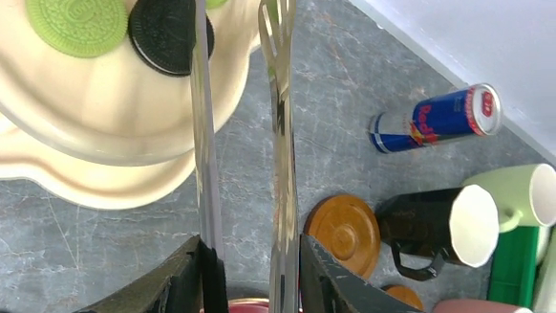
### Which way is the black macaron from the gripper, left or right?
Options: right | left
left

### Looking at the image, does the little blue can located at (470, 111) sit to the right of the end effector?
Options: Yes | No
Yes

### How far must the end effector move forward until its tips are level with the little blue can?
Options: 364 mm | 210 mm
210 mm

